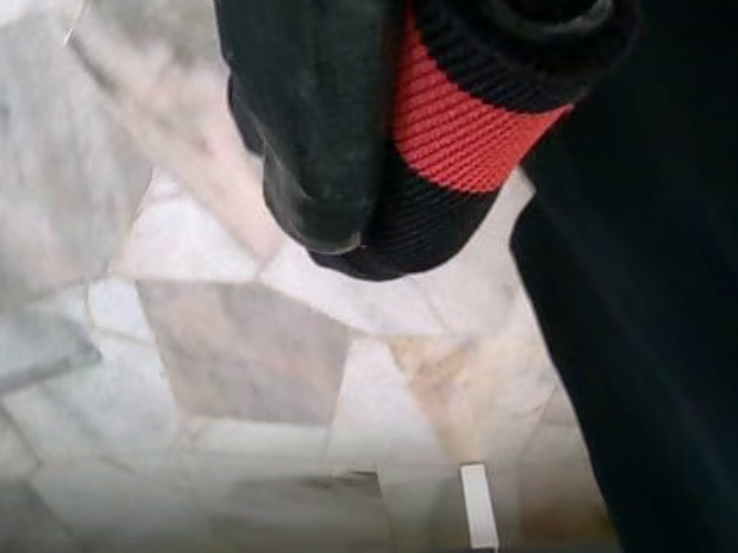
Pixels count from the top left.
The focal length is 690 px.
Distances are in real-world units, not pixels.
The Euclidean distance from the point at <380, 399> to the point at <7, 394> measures 54.7cm.
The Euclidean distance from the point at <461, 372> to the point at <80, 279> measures 53.7cm.
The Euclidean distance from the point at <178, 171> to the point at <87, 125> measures 14.3cm.
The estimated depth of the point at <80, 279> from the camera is 87.1cm.
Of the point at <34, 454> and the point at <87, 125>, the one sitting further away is the point at <34, 454>.
